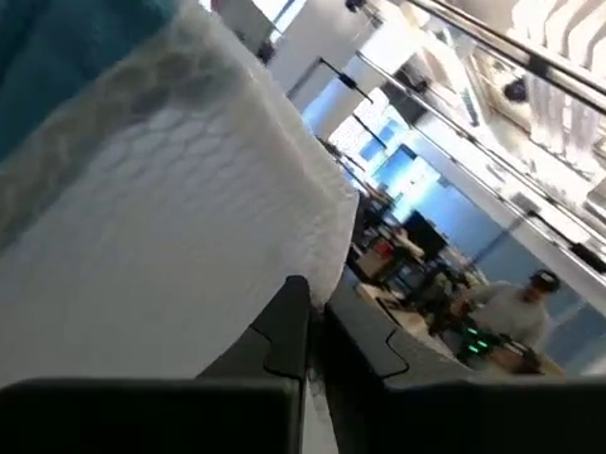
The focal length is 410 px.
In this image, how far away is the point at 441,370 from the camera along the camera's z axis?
61mm

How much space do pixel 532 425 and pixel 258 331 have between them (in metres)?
0.046

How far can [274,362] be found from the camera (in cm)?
6.2

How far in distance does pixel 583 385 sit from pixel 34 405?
4.6 centimetres

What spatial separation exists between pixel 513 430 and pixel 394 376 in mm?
24

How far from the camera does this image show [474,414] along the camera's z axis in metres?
0.036

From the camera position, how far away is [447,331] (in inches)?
122.70

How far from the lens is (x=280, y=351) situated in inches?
2.58

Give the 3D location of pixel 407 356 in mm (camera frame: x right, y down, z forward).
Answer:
(16, 20, 65)

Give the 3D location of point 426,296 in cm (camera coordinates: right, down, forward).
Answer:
(98.5, 56.5, 334.7)

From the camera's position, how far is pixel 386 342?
0.069 m

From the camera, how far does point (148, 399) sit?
33 millimetres

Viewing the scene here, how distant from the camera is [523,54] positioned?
2688 mm

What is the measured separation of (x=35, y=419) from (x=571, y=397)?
0.045 m

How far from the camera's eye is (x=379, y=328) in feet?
0.244

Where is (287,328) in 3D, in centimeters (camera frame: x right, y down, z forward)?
(-0.3, 1.8, 7.4)

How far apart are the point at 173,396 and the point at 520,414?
0.096 feet
